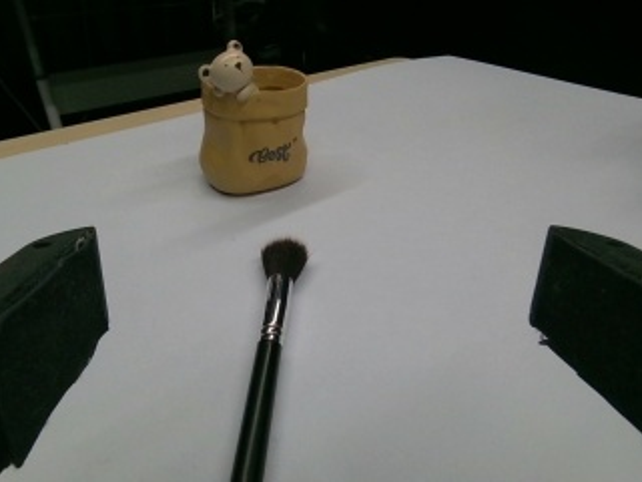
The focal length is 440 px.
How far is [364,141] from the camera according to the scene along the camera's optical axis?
0.414 m

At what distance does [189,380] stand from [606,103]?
0.583 metres

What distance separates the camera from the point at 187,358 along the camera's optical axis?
19.9cm

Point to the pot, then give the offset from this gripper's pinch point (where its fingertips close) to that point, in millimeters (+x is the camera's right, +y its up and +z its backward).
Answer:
(253,129), offset (-48, 85, -186)

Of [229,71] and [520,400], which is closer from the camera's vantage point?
[520,400]

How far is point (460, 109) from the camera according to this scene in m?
0.501

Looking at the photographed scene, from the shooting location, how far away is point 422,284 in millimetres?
250

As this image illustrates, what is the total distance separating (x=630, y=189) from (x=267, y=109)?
293 millimetres

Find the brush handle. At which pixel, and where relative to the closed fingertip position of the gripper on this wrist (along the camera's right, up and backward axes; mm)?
(265, 362), offset (-26, -46, -76)

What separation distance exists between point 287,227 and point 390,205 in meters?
0.080

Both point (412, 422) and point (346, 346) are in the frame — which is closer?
point (412, 422)

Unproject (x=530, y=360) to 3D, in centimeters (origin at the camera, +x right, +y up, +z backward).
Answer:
(9.7, -5.6, -21.0)

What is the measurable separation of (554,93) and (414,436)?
0.539 metres

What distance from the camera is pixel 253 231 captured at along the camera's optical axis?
286mm

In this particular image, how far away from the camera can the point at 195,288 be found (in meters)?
0.239

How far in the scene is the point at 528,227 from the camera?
1.001 ft

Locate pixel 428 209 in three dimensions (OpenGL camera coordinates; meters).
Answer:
(0.076, 0.022, -0.317)

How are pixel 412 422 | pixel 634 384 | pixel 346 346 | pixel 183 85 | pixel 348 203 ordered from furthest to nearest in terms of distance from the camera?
1. pixel 183 85
2. pixel 348 203
3. pixel 346 346
4. pixel 412 422
5. pixel 634 384

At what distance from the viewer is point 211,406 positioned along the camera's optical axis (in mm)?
179
